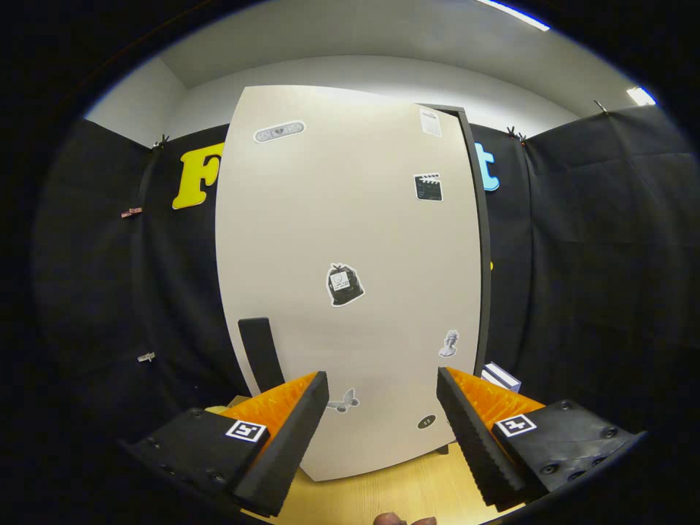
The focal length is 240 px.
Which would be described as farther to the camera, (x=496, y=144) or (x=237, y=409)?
(x=496, y=144)

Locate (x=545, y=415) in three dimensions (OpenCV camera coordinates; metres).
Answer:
(0.076, 0.071, 0.051)

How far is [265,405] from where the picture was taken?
0.097m

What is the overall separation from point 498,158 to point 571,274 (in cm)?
67.4

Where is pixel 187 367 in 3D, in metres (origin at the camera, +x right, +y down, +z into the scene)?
(-0.686, 0.473, 0.716)

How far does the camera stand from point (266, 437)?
0.067 metres

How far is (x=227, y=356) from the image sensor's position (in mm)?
768

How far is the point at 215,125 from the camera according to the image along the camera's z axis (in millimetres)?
867

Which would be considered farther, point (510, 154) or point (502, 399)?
point (510, 154)

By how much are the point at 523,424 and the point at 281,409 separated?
0.112 meters

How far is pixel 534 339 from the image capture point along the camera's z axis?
81.8cm

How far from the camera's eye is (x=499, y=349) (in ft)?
2.881

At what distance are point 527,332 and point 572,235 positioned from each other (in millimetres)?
565

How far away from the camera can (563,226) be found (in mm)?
700

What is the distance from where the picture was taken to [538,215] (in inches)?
31.86

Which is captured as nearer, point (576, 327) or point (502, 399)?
point (502, 399)

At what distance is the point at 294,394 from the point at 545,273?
43.89 inches
